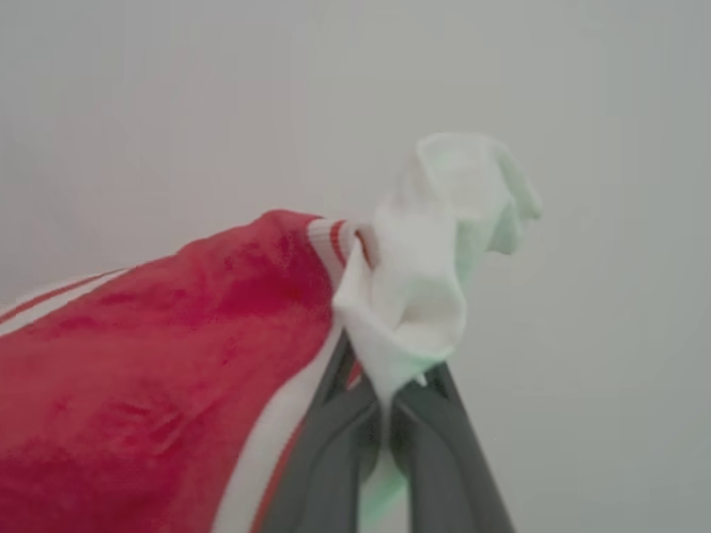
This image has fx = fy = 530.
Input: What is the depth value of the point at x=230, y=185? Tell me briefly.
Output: Measured from the camera, the point at x=230, y=185 is 31.3 cm away.
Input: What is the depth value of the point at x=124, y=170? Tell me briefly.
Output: Measured from the camera, the point at x=124, y=170 is 32.8 cm away.
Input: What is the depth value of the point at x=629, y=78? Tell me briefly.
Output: Measured from the camera, the point at x=629, y=78 is 26.5 cm away.
